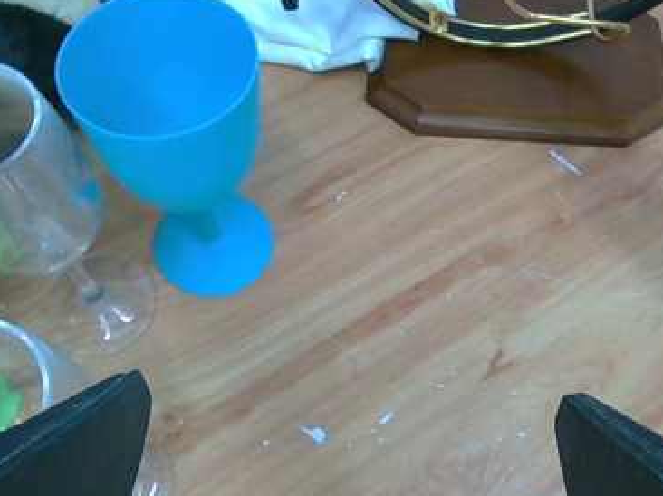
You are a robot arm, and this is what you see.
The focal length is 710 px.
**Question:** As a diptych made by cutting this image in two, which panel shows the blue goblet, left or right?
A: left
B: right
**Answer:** A: left

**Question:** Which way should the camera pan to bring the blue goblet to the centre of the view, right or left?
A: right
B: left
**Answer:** B: left

